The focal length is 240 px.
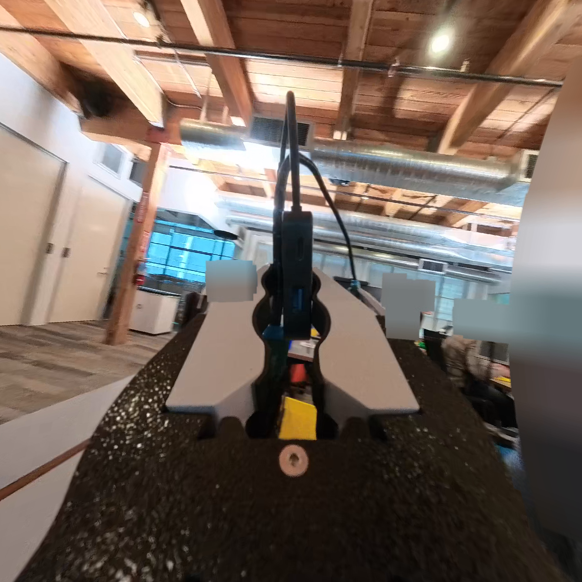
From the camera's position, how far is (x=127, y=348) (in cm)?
330.4

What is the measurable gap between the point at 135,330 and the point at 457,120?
215.26 inches

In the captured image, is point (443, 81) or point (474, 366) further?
point (443, 81)

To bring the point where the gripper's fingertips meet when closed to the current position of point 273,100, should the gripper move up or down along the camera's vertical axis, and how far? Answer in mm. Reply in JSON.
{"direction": "up", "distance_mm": 2321}

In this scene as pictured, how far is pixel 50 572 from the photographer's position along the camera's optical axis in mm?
39

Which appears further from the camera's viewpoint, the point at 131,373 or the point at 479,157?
the point at 479,157

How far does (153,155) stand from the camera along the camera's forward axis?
3449 mm

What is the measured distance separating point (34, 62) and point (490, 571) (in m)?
4.945

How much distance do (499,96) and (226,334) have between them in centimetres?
312.7

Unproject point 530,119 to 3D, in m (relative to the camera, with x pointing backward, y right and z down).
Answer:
(-2.575, 2.521, -1.811)

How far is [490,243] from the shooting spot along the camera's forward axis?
474.9cm

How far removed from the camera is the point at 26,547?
278mm

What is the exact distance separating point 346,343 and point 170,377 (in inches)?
2.17

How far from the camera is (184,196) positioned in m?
4.866

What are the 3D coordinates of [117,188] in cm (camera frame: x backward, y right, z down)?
(-438.4, -311.1, -183.2)

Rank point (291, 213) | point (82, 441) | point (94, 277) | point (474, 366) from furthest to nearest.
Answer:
point (94, 277) → point (474, 366) → point (82, 441) → point (291, 213)

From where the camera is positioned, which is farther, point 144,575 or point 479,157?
point 479,157

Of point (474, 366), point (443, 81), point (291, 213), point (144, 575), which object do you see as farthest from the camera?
point (443, 81)

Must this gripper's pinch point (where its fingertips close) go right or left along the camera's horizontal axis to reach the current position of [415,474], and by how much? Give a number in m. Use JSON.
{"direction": "right", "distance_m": 0.024}

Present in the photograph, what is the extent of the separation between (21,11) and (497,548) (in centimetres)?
477.5

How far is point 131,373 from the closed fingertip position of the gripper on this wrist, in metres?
3.026

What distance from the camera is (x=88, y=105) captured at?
3.300 m

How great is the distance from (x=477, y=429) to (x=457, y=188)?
3.377 metres

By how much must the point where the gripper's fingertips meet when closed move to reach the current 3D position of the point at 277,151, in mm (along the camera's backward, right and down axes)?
(-2417, -142, -1450)

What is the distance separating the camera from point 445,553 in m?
0.039

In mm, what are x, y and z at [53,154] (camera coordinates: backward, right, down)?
(-3315, -3220, -1850)

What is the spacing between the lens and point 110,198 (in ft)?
14.207
